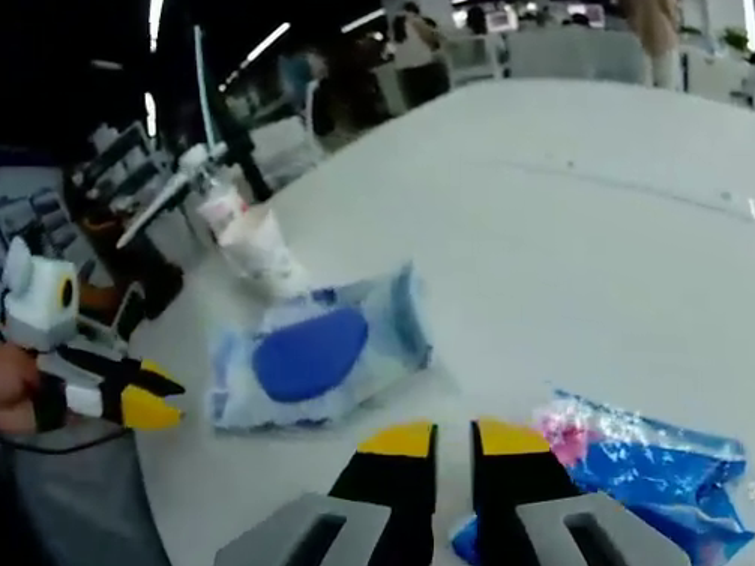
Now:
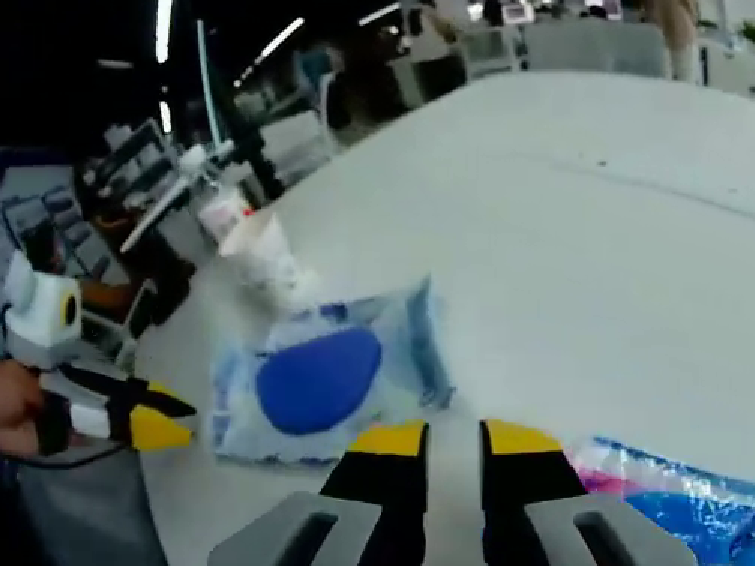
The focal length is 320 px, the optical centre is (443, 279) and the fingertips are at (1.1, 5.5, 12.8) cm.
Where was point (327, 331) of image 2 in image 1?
[319, 313]
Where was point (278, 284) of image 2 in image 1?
[273, 274]
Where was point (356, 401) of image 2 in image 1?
[345, 370]
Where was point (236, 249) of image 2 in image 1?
[235, 240]
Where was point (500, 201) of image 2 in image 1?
[477, 199]
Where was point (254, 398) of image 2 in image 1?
[251, 374]
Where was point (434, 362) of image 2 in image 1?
[414, 331]
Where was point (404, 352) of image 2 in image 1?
[389, 327]
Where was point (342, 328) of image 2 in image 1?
[332, 309]
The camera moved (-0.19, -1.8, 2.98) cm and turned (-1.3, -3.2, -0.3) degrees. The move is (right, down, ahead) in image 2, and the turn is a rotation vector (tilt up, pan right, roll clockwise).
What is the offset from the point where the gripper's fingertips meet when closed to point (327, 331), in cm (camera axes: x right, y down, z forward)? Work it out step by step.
In image 1: (319, 313)
Lens distortion: small
Without the rotation = (319, 313) rotated by (1.3, 3.2, 0.3) degrees = (339, 304)
Shift in y = 304 − 331 = -27 px
Pixels from centre = 304 − 279 = 25 px
Depth = (focal length × move down − pixels from centre × move ahead) ÷ shift = (320 × (-1.8) − 25 × 2.98) ÷ (-27) = (-576 − 74.5) ÷ (-27) = -650.5 ÷ (-27) = 24.1 cm
Right of the camera ≈ -9.2 cm
Down from the camera ≈ 4.1 cm
From the fingertips = (right, down, depth) − fingertips = (-9.2, 4.1, 24.1) − (1.1, 5.5, 12.8) = (-10.3, -1.4, 11.3) cm
Between the fingers? no
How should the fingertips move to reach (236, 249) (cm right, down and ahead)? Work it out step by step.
In image 1: (235, 240)
Lens distortion: too large to triangulate
Estimated depth ≈ 26.2 cm
Right of the camera ≈ -20.0 cm
Down from the camera ≈ -2.9 cm
From the fingertips = (right, down, depth) − fingertips = (-20.0, -2.9, 26.2) − (1.1, 5.5, 12.8) = (-21.1, -8.4, 13.4) cm
Between the fingers? no
